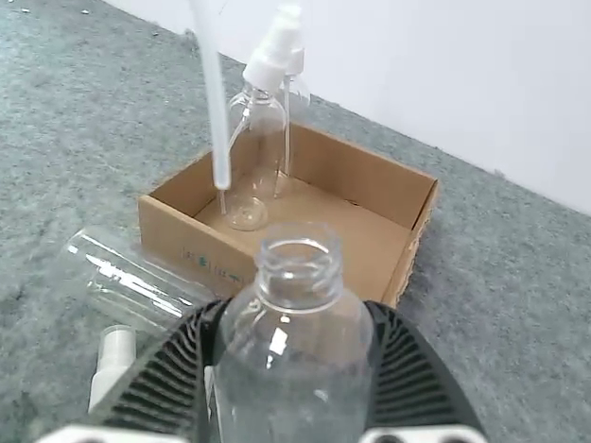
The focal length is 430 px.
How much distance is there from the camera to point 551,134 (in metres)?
0.429

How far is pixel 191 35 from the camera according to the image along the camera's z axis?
26.34 inches

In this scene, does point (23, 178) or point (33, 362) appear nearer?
point (33, 362)

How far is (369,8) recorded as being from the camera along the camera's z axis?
477 millimetres

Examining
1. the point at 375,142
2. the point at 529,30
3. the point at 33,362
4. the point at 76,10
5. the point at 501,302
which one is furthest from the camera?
the point at 76,10

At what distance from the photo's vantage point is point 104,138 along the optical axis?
415 millimetres

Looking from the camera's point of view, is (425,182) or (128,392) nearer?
(128,392)

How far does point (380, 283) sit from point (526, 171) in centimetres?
24.5

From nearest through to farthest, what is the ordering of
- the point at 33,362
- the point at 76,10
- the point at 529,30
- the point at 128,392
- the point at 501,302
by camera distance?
1. the point at 128,392
2. the point at 33,362
3. the point at 501,302
4. the point at 529,30
5. the point at 76,10

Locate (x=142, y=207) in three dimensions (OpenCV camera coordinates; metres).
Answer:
(-0.096, -0.009, 0.271)

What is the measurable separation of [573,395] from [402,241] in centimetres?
15.8

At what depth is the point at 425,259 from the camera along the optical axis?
34.5 centimetres

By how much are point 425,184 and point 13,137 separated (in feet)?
1.205

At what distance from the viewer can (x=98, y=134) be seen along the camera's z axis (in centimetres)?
41.8

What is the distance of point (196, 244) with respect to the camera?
262 mm

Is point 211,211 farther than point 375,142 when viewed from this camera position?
No

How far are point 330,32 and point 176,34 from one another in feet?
0.939

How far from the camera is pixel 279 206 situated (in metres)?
0.365

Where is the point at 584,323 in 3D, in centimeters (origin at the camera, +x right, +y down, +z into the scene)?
(22.2, 7.9, 32.2)

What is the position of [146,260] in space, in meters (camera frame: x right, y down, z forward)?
(-0.100, 0.026, 0.288)

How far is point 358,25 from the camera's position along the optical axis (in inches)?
19.34

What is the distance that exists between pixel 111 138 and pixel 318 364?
38.4cm

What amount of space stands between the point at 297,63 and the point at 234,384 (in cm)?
22.9
